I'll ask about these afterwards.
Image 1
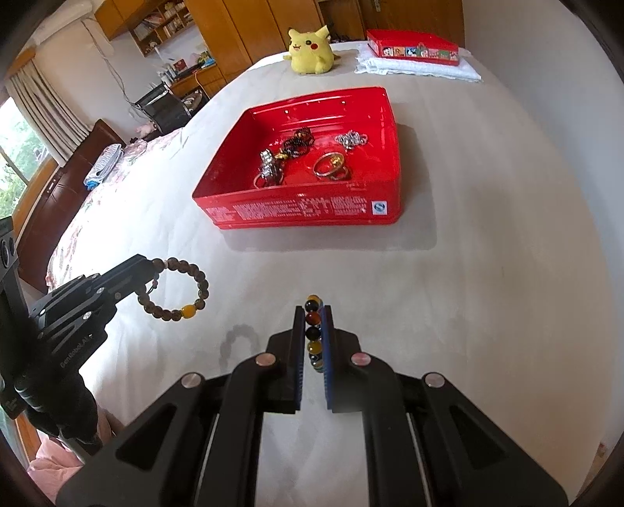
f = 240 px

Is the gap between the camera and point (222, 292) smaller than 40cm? Yes.
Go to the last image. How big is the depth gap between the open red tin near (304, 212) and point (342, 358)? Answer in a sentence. Relative to the camera, the open red tin near (304, 212) is deeper than point (342, 358) by 18cm.
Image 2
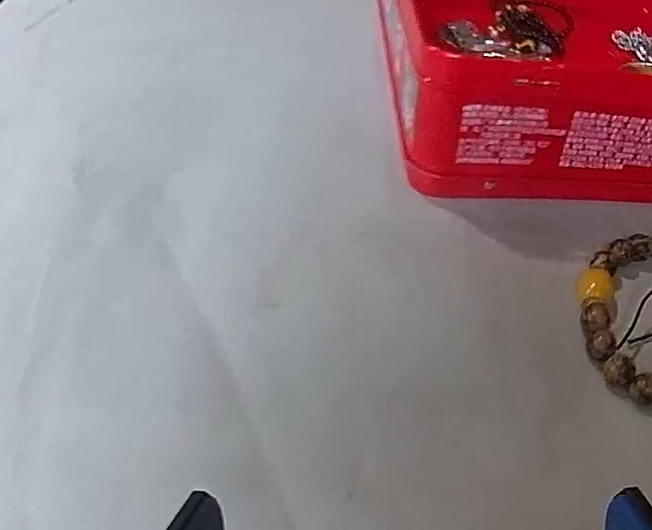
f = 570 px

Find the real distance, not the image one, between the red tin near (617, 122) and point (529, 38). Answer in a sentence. In the real scene, the red tin near (617, 122) and point (529, 38) are separated by 14cm, point to point.
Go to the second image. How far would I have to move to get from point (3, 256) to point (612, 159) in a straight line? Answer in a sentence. The distance of point (3, 256) from point (612, 159) is about 27cm.
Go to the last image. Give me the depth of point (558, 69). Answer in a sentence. Point (558, 69) lies at roughly 18cm from the camera.
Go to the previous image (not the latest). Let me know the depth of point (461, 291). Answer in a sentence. In camera coordinates, point (461, 291) has a depth of 20cm.
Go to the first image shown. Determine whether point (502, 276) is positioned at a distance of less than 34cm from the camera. Yes.
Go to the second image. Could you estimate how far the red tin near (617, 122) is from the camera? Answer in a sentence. The red tin near (617, 122) has a depth from the camera of 20cm.
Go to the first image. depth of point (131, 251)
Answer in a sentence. The range from the camera to point (131, 251) is 37cm.
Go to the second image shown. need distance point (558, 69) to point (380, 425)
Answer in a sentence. The real-world distance between point (558, 69) and point (380, 425) is approximately 14cm.
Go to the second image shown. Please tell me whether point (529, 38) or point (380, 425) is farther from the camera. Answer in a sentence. From the camera's viewpoint, the farther of point (529, 38) and point (380, 425) is point (529, 38).
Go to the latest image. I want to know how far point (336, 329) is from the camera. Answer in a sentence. Looking through the camera, point (336, 329) is about 19cm away.
